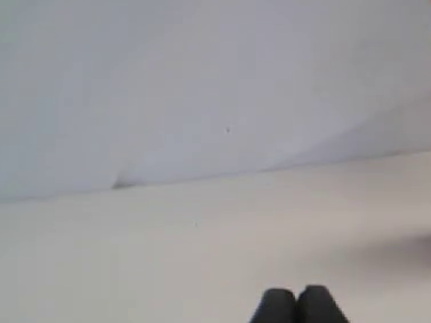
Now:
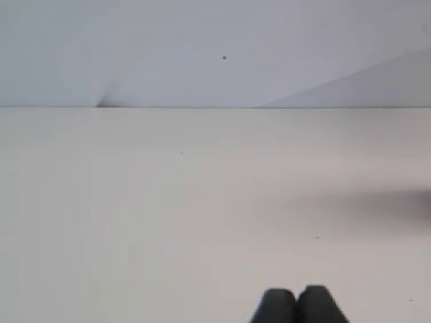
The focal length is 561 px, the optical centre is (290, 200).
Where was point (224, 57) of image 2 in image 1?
[230, 129]
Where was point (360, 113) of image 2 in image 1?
[365, 164]
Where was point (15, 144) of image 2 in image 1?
[44, 235]
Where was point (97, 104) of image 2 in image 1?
[116, 186]
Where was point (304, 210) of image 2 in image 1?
[320, 268]
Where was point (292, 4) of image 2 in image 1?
[287, 73]
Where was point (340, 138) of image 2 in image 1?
[347, 191]
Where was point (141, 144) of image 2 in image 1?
[160, 221]
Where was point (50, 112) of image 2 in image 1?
[74, 199]
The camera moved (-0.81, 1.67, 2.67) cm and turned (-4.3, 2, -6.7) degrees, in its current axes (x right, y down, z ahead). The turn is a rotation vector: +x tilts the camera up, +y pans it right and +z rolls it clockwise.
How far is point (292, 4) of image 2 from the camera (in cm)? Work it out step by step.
In image 1: (287, 73)
Lens distortion: small
Without the rotation = (287, 73) rotated by (4.3, -2, 6.7) degrees = (285, 27)
Shift in y = 27 - 4 = 23 px
Pixels from centre = 27 - 200 = -173 px
Depth = (focal length * move down - pixels from centre * move ahead) / shift = (561 * 1.67 - (-173) * 2.67) / 23 = (936.87 - (-461.91)) / 23 = 1398.78 / 23 = 60.8 cm
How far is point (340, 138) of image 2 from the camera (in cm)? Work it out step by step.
In image 1: (347, 191)
Lens distortion: small
Without the rotation = (347, 191) rotated by (4.3, -2, 6.7) degrees = (331, 155)
Shift in y = 155 - 138 = 17 px
Pixels from centre = 155 - 200 = -45 px
Depth = (focal length * move down - pixels from centre * move ahead) / shift = (561 * 1.67 - (-45) * 2.67) / 17 = (936.87 - (-120.15)) / 17 = 1057.02 / 17 = 62.2 cm
